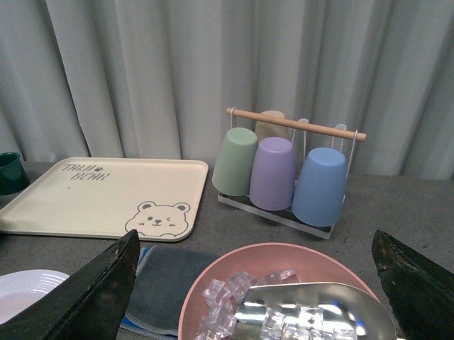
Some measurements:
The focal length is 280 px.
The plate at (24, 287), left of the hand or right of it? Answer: left
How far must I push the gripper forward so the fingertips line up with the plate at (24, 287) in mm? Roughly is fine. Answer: 178 millimetres
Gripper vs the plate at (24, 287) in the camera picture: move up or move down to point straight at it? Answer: down
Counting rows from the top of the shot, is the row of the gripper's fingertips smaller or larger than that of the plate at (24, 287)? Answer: smaller
